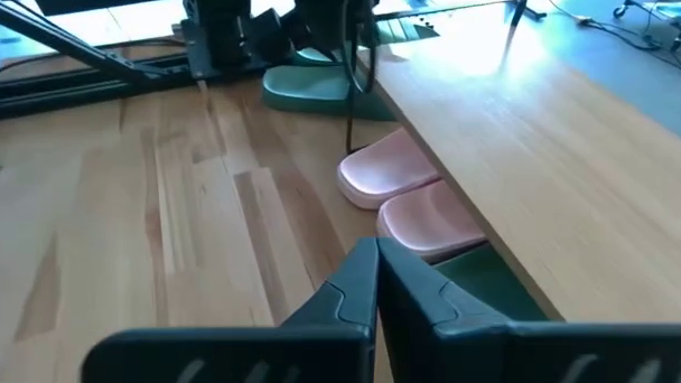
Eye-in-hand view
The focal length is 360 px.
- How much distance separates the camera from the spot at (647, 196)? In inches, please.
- around 9.6 in
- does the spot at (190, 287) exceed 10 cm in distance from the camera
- yes
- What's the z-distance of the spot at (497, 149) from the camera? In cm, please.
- around 27.5 cm
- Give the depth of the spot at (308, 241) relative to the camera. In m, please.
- around 0.393 m
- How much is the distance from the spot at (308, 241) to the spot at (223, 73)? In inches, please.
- around 13.2 in
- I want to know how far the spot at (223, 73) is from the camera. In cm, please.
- around 57.4 cm
